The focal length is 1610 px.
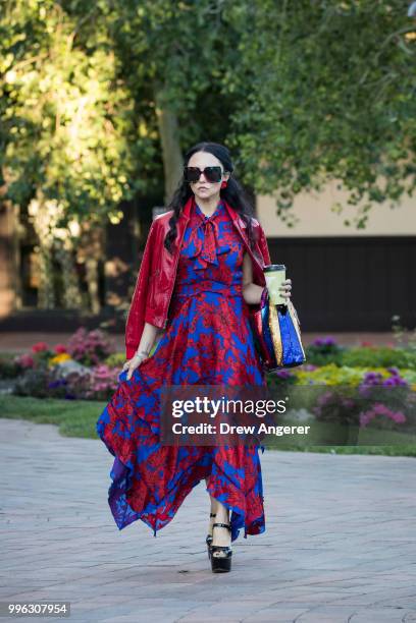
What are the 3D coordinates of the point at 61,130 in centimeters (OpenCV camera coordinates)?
(-209, -259, 2306)

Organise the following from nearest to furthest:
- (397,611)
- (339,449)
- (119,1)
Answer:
(397,611)
(339,449)
(119,1)

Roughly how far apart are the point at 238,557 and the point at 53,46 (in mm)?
16756

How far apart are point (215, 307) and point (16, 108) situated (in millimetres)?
17576

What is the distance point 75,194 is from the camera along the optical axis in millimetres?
23109

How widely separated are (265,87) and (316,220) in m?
9.36

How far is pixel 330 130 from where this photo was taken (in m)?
18.5

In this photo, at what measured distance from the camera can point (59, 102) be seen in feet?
74.8

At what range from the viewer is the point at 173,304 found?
710 cm

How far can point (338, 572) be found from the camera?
680 centimetres

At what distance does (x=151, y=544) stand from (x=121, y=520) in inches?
28.2

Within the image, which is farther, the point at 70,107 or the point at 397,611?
the point at 70,107

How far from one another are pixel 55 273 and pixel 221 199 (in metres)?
22.5

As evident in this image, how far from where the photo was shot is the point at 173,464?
23.0ft

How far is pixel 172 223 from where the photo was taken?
7102 millimetres

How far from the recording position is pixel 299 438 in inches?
483

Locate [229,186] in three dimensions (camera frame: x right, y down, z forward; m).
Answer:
(0.10, -0.56, 7.23)

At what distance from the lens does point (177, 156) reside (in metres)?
24.8

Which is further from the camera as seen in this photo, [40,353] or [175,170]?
[175,170]

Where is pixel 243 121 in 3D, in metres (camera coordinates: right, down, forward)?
(0.47, -2.55, 21.61)

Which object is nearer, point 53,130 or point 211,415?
point 211,415

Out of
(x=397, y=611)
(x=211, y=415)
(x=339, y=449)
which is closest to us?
(x=397, y=611)

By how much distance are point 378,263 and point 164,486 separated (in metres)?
22.1
